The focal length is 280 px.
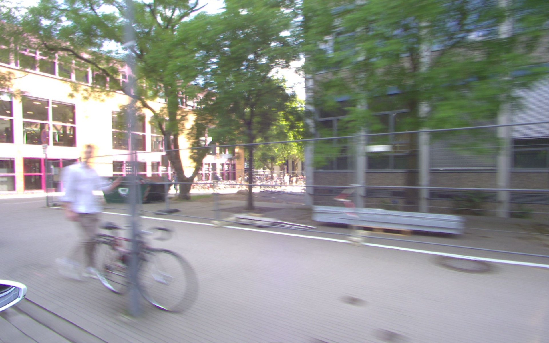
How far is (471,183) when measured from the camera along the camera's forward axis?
11.3 m

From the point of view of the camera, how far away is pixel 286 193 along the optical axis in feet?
80.8

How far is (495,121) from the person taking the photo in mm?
6087

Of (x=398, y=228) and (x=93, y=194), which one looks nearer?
(x=93, y=194)

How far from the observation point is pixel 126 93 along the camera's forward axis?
2859 mm

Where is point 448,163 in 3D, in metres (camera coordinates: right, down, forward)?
(7.26, -0.54, 11.72)

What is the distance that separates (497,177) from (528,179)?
2.92ft

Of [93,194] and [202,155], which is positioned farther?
[202,155]

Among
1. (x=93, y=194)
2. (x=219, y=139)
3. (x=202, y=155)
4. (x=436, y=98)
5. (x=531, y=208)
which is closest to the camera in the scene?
(x=93, y=194)

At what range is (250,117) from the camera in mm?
10083

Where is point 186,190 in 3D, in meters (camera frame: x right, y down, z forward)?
(-5.36, 0.81, 17.11)

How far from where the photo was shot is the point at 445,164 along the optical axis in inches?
464

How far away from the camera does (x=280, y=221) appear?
23.7ft

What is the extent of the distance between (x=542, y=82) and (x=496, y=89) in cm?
58

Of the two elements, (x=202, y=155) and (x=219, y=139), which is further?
(x=202, y=155)

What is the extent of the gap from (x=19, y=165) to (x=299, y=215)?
2364cm

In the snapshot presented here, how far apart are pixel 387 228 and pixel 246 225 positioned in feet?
11.0

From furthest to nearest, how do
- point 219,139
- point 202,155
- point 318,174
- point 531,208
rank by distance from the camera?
point 318,174 > point 531,208 > point 202,155 > point 219,139

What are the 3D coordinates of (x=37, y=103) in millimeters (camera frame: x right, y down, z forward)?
(-20693, -6164, 24450)

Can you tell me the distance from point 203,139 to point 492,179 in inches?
433

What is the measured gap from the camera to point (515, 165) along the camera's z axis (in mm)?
10628

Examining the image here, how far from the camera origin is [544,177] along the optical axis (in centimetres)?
1016

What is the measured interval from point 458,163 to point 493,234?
6.48 m
